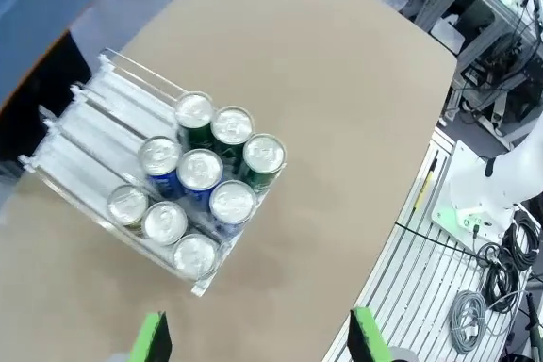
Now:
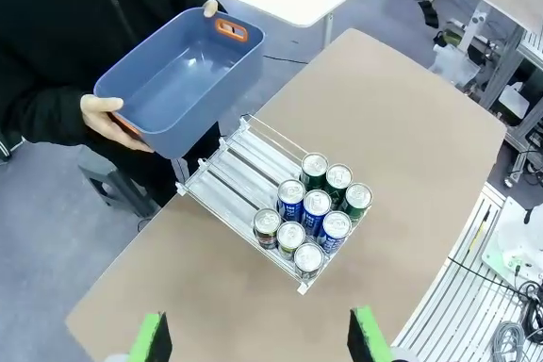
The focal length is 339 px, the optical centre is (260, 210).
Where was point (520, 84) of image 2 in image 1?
[456, 17]
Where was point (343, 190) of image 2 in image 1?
[240, 147]
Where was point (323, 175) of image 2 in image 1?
[208, 126]
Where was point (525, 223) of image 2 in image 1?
[487, 176]
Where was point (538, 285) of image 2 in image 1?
[498, 245]
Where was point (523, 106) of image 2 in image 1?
[458, 41]
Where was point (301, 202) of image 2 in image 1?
[174, 171]
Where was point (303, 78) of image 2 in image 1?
out of view
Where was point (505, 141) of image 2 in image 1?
hidden
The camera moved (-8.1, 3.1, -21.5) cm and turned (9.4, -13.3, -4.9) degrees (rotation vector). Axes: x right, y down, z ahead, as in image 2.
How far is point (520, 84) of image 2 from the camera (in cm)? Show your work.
In image 1: (456, 17)
Lens distortion: too large to triangulate
Depth by eye: about 155.4 cm
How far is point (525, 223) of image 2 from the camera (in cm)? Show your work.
In image 1: (487, 176)
Lens distortion: too large to triangulate
Depth by eye: about 70.0 cm
